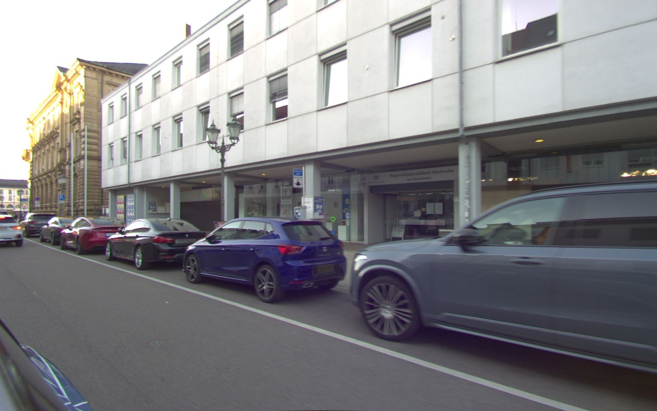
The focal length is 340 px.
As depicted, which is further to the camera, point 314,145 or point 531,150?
point 314,145

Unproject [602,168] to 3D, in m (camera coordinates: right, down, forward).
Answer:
(8.40, -1.05, 10.26)

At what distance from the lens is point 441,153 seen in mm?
12056

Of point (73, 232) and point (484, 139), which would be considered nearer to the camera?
point (484, 139)

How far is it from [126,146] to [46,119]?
36446mm

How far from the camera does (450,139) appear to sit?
32.7 ft

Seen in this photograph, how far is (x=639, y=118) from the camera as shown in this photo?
308 inches

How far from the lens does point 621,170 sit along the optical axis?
10.0 metres

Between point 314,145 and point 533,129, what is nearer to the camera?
point 533,129

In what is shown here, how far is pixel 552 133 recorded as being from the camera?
9.16m

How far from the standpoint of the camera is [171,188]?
27782 millimetres

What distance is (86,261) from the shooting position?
1123 centimetres

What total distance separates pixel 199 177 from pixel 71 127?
32030 mm

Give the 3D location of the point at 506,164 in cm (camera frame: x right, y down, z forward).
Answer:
(636, -133, 1183)

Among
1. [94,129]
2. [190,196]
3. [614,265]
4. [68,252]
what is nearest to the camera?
[614,265]

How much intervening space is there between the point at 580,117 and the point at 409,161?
635cm

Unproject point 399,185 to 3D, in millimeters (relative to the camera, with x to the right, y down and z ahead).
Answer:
(3086, -752, 13892)

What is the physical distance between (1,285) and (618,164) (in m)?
15.9

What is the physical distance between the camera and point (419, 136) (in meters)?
10.4

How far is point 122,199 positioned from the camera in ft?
97.1

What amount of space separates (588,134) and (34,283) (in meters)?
14.0

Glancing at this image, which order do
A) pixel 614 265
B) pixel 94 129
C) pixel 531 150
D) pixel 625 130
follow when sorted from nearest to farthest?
1. pixel 614 265
2. pixel 625 130
3. pixel 531 150
4. pixel 94 129

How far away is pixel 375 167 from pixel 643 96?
9281 mm
